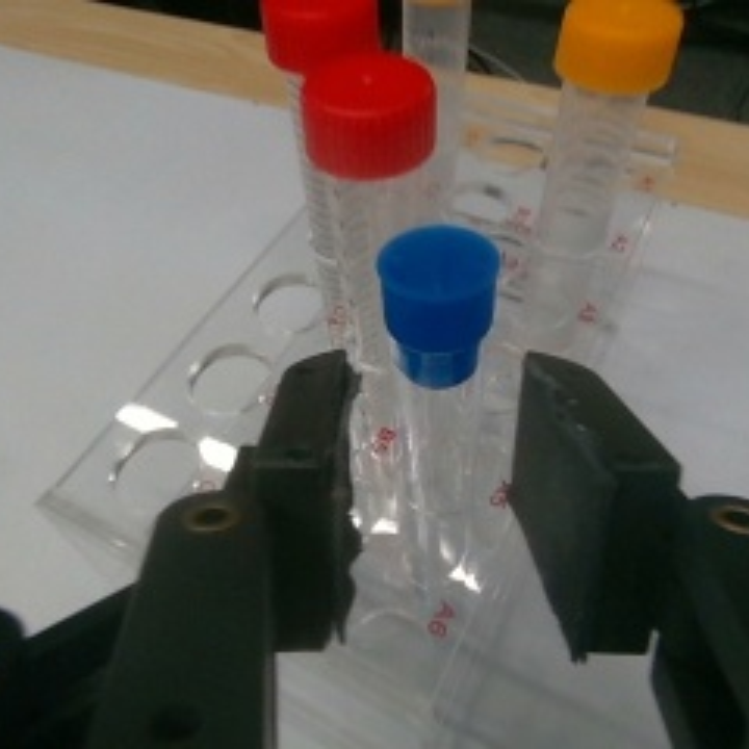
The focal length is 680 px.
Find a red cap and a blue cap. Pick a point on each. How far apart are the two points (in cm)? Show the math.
Red cap: at (369, 92), depth ≈ 10.0 cm
Blue cap: at (438, 263), depth ≈ 8.0 cm
Gap across the image ≈ 3.0 cm
Depth gap = 10.0 − 8.0 = 2.0 cm
Straight-line distance = √(gap across the image² + depth gap²) = √(3.0² + 2.0²) = 3.6 cm
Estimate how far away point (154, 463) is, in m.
0.132
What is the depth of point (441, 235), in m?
0.079
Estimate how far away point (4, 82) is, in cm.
36.9
